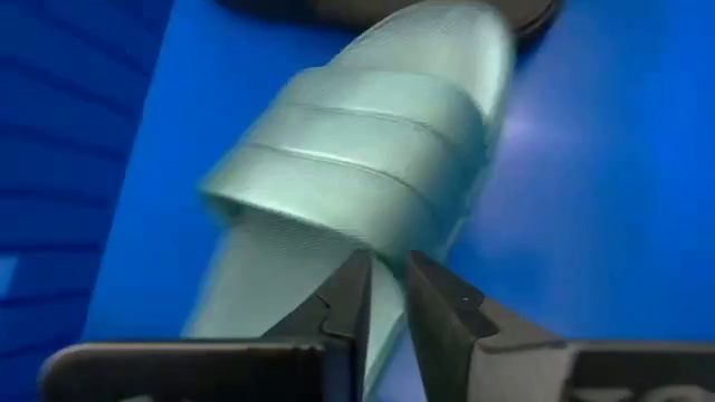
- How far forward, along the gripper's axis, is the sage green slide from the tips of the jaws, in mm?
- roughly 13 mm
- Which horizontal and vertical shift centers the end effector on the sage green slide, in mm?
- 0 mm left; 24 mm up
